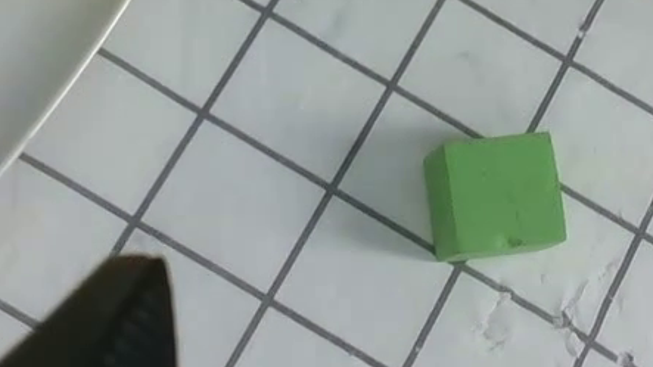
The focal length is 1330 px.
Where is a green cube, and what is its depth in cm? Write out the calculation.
Pixel: (496, 202)
Opposite edges: (429, 205), (559, 187)
Size in pixels = √((559 - 429)² + (205 - 187)²) = 131 px
Physical size ≈ 4.1 cm
Depth = focal length · physical size / size in pixels = 1330 · 4.1 / 131 = 41.6 cm
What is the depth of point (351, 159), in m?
0.436
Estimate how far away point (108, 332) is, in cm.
9.9
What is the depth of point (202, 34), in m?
0.440
